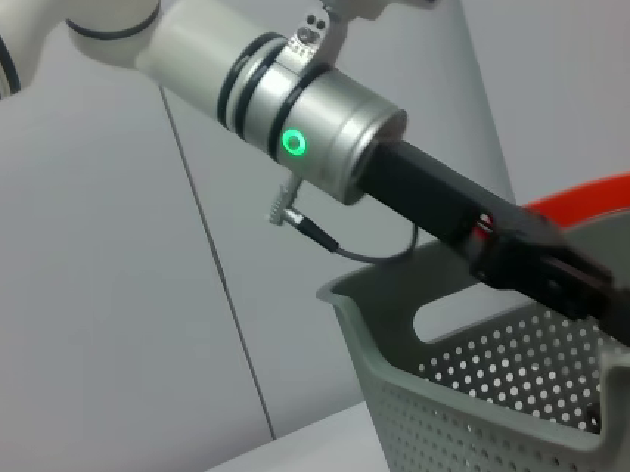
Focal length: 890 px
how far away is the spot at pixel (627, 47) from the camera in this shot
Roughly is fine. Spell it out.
Seven hundred thirteen millimetres
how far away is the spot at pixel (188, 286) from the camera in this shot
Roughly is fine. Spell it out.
Nine hundred six millimetres
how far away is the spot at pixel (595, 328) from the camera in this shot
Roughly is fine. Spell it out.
Six hundred forty-four millimetres
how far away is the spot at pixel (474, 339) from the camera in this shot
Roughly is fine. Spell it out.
Six hundred twenty-one millimetres
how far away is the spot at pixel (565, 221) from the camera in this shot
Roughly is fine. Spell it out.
Six hundred thirty-nine millimetres
